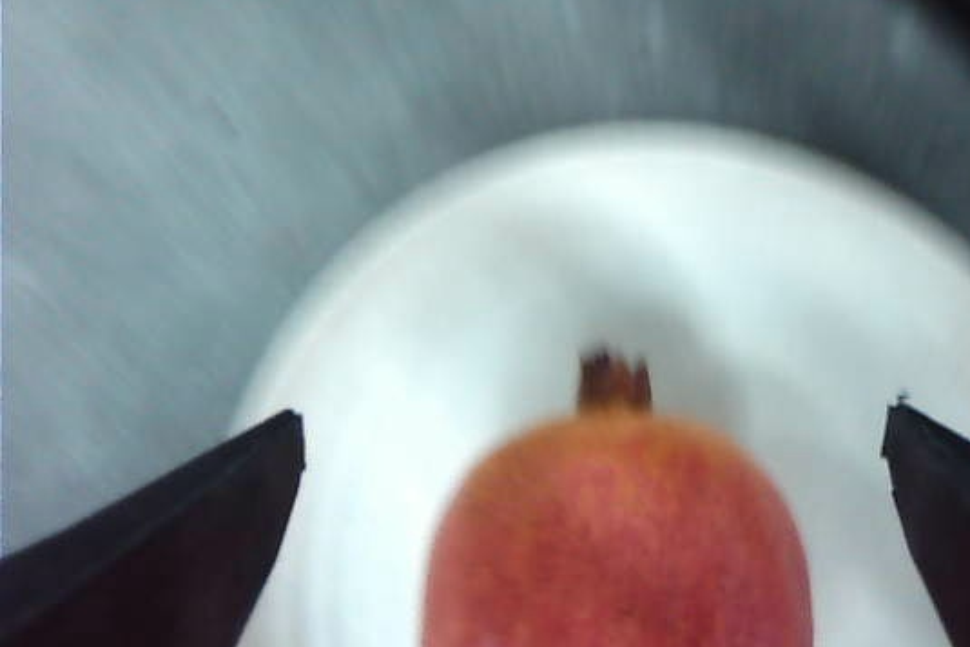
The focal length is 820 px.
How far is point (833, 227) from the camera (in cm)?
18.5
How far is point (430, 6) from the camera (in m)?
0.22
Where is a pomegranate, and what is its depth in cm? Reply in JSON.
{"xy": [617, 553], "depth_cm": 13.8}
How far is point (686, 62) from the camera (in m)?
0.21
